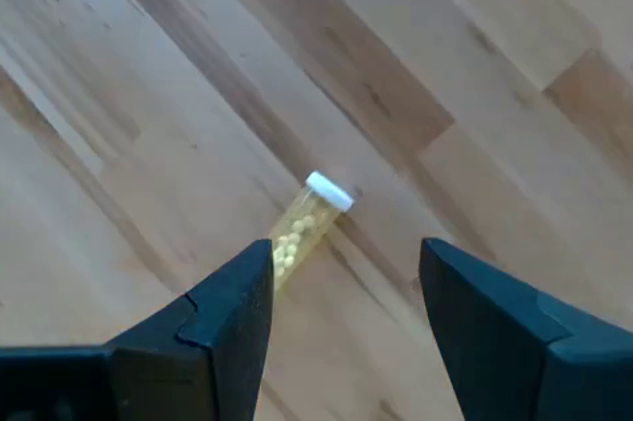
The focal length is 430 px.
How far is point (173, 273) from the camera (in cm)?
24.6
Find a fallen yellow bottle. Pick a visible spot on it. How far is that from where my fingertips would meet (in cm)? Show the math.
Where the fingertips would meet: at (354, 255), depth ≈ 10.9 cm
Fallen yellow bottle: at (301, 233), depth ≈ 24.0 cm
Ahead = object depth − fingertip depth = 24.0 − 10.9 = 13.1 cm
Right of the fingertips ≈ -1.6 cm
Down from the fingertips ≈ 1.0 cm
Distance = √(ahead² + right² + down²) = √(13.1² + (-1.6)² + 1.0²) = 13.2 cm
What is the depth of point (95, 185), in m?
0.251
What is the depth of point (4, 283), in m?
0.254
